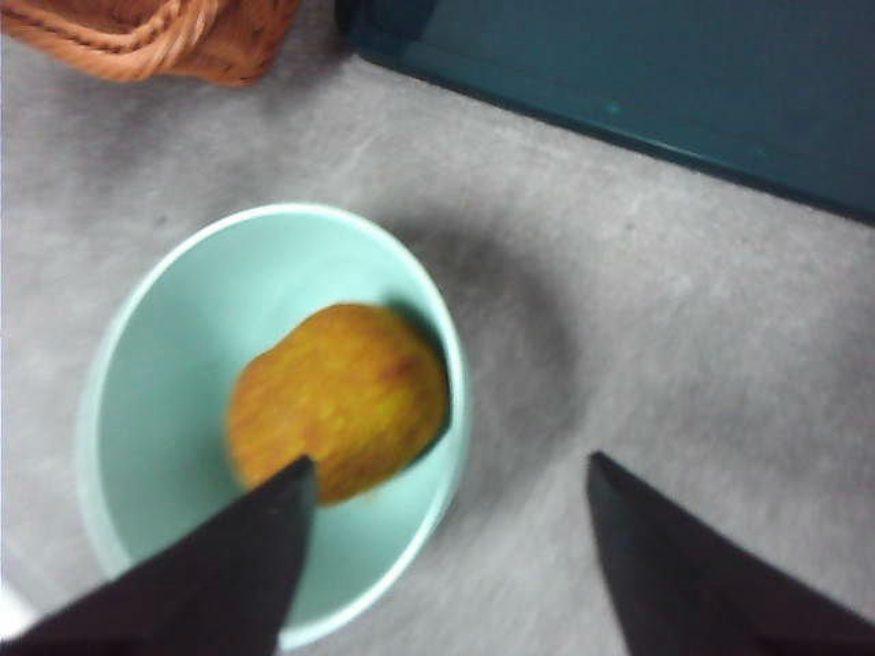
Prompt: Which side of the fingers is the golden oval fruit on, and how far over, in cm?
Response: left: 3.2 cm

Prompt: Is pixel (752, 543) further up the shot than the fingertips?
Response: no

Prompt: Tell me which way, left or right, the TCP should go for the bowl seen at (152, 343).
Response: left

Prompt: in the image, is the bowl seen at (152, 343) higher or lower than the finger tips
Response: higher

